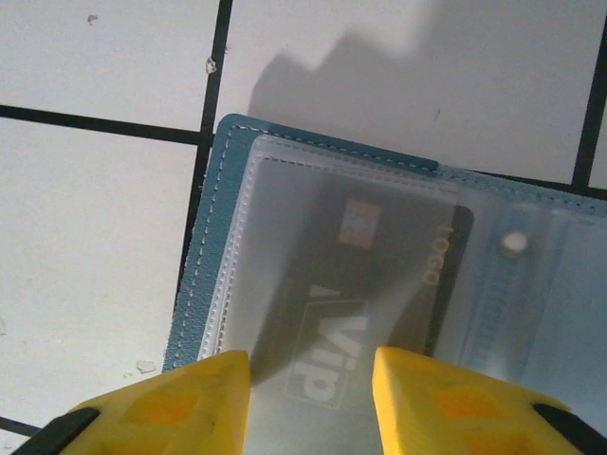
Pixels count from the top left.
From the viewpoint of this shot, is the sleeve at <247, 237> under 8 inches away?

yes

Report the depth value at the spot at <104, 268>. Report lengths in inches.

4.5 inches

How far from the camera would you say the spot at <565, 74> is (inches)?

3.6 inches

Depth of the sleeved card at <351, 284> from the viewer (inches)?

3.9 inches

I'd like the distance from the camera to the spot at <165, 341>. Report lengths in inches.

4.4 inches

